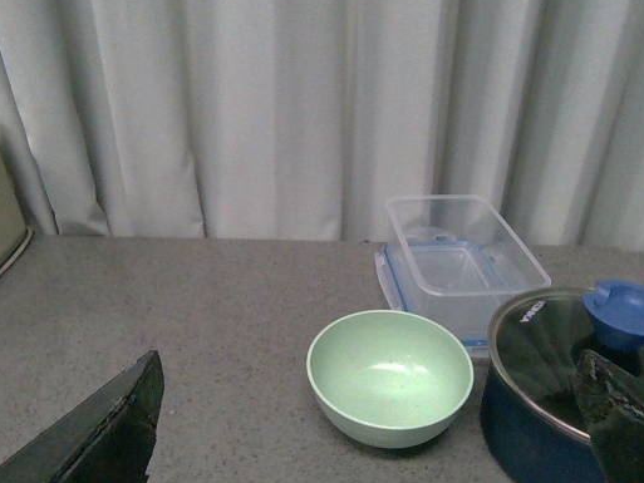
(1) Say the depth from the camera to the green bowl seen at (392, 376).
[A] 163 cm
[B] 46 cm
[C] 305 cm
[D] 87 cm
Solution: [B] 46 cm
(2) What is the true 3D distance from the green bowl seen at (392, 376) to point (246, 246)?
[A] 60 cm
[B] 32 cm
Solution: [B] 32 cm
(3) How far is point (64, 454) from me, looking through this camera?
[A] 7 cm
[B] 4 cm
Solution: [A] 7 cm
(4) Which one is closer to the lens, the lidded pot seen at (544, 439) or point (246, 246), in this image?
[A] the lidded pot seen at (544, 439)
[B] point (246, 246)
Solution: [A] the lidded pot seen at (544, 439)
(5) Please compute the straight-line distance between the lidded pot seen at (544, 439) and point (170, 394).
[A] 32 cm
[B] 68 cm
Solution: [A] 32 cm
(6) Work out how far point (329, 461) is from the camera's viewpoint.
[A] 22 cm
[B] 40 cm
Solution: [B] 40 cm
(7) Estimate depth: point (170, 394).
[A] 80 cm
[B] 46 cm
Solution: [B] 46 cm
